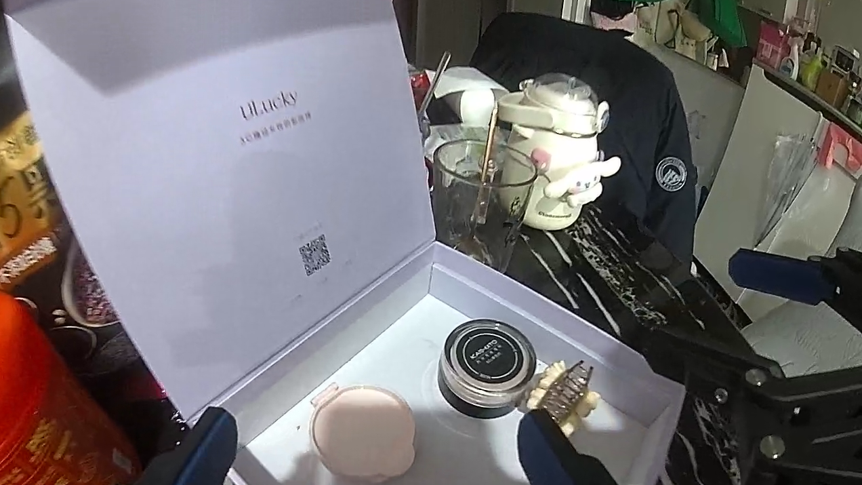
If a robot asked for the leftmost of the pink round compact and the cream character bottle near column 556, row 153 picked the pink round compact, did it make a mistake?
No.
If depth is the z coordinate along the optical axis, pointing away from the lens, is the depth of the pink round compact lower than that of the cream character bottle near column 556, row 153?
Yes.
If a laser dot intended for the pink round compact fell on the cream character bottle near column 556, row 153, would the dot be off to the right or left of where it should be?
Right.
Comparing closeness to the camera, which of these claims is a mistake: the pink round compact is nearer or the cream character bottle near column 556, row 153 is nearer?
The cream character bottle is nearer.
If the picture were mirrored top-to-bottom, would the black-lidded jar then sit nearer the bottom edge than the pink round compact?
Yes.
